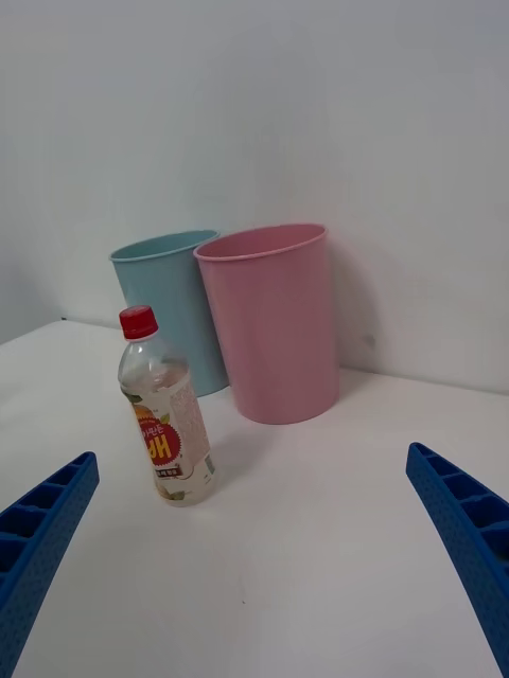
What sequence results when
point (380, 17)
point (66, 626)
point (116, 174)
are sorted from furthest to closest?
point (116, 174)
point (380, 17)
point (66, 626)

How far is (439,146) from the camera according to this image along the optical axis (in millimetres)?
435

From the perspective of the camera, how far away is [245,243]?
0.577 metres

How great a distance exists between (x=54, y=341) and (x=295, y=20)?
807 millimetres

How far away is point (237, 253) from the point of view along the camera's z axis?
0.579 meters

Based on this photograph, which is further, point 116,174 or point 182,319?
point 116,174

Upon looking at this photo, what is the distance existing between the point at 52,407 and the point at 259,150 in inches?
20.12

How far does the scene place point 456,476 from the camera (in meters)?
0.121

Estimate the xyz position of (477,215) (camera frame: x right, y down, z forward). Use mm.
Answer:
(244, -136, 443)

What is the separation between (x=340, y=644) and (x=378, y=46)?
54.2 cm

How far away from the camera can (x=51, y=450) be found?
56.6cm

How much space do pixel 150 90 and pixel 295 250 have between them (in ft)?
1.277

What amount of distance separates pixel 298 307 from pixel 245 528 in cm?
23.5

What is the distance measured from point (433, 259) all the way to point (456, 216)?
54 millimetres

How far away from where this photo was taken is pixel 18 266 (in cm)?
114.5

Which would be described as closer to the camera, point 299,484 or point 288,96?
point 299,484

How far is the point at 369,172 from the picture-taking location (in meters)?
0.487

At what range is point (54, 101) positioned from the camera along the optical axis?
0.757 meters

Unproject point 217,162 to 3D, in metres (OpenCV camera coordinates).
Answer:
(-0.047, -0.262, 0.604)

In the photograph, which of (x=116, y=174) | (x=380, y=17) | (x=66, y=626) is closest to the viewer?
(x=66, y=626)

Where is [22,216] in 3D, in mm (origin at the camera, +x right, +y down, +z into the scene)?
(-557, -308, 1013)

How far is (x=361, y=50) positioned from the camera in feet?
1.435
